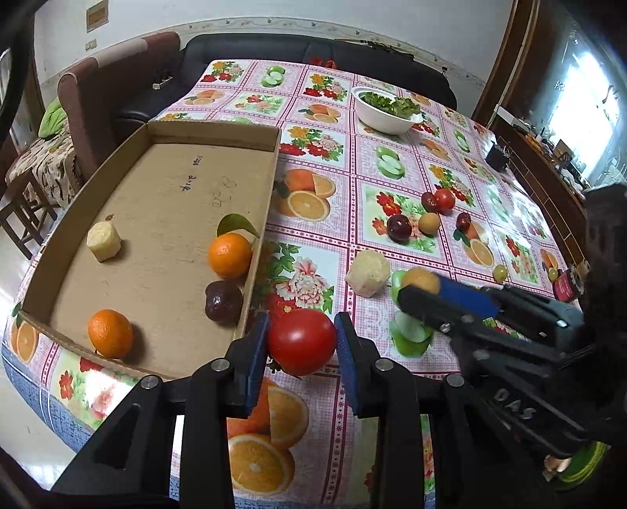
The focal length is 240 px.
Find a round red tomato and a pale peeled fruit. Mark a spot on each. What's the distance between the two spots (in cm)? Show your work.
Round red tomato: pixel (303, 338), depth ≈ 10.1 cm
Pale peeled fruit: pixel (368, 273), depth ≈ 18.0 cm
Gap in the image plane ≈ 5.5 cm
Depth gap = 18.0 − 10.1 = 7.9 cm
Total distance = √(gap in the image plane² + depth gap²) = √(5.5² + 7.9²) = 9.6 cm
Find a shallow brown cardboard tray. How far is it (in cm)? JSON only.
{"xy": [166, 212], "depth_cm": 21.4}
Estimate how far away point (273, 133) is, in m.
0.284
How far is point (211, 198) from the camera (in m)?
0.234
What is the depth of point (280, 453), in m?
0.117
